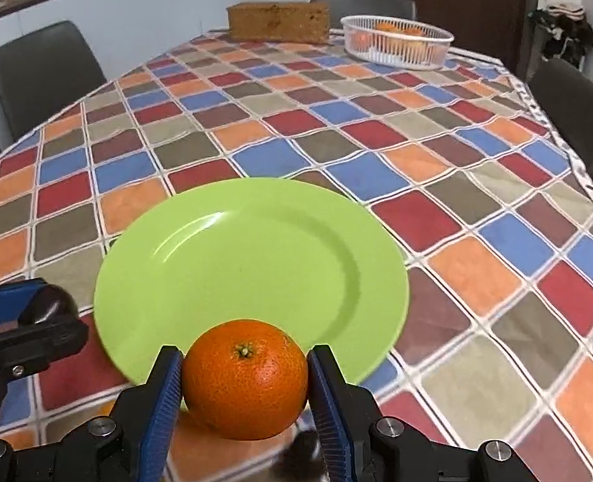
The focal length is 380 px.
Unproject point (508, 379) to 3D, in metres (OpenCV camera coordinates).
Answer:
(0.147, 0.090, 0.216)

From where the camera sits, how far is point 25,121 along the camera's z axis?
0.820m

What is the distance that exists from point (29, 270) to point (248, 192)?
0.212 metres

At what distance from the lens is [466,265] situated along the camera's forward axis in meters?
0.294

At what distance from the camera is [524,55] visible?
1705 mm

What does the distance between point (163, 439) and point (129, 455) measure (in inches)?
0.66

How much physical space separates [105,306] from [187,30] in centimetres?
187.7

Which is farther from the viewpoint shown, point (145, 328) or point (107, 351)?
point (145, 328)

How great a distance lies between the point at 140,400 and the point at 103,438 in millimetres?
19

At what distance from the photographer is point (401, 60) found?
0.734 metres

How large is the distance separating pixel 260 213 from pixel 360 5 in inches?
42.98

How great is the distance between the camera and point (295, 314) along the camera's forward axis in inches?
9.77

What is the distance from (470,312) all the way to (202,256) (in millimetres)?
209

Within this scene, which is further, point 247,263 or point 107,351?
point 247,263

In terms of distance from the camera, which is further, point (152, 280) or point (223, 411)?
point (152, 280)

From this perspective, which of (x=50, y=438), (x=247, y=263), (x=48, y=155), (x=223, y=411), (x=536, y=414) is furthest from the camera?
(x=48, y=155)

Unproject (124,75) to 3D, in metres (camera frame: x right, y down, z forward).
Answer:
(-0.360, -0.363, 0.700)

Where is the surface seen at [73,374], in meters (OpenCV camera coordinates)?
(-0.144, 0.088, 0.206)

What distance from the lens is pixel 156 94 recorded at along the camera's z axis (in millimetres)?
587

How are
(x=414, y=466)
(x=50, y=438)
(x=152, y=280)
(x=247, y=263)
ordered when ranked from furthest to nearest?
1. (x=247, y=263)
2. (x=152, y=280)
3. (x=50, y=438)
4. (x=414, y=466)

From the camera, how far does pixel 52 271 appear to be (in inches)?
10.80

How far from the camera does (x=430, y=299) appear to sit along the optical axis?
26.7 centimetres

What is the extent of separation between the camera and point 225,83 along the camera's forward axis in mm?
610
